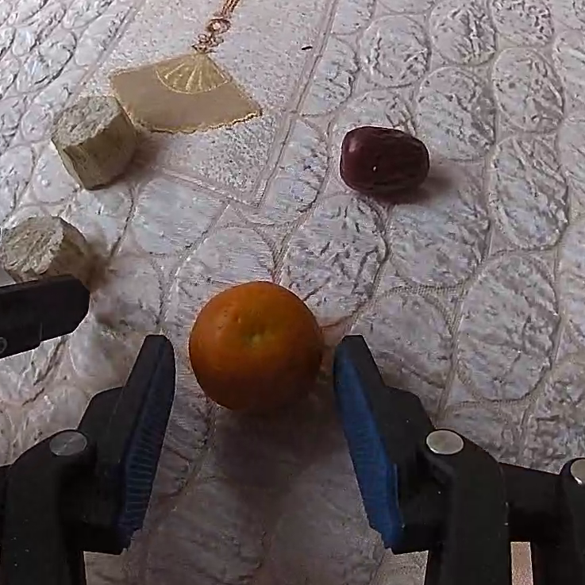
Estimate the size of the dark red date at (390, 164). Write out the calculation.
Physical size ≈ 2.8 cm
Opposite edges: (339, 159), (430, 168)
Apparent size = √((430 − 339)² + (168 − 159)²) = 91 px
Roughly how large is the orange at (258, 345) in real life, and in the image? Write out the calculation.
Physical size ≈ 3.3 cm
Opposite edges: (195, 377), (315, 317)
Apparent size = √((315 − 195)² + (377 − 317)²) = 134 px
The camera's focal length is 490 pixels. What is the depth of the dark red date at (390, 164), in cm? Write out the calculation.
Depth = focal length × physical size / apparent size = 490 × 2.8 / 91 = 15.1 cm
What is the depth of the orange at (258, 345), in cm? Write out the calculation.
Depth = focal length × physical size / apparent size = 490 × 3.3 / 134 = 12.1 cm
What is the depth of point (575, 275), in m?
0.124
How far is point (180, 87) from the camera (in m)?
0.196
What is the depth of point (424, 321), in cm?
13.1
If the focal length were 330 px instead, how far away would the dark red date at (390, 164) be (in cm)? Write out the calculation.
Depth = focal length × physical size / apparent size = 330 × 2.8 / 91 = 10.2 cm
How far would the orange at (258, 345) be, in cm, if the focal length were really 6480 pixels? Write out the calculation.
Depth = focal length × physical size / apparent size = 6480 × 3.3 / 134 = 159.6 cm
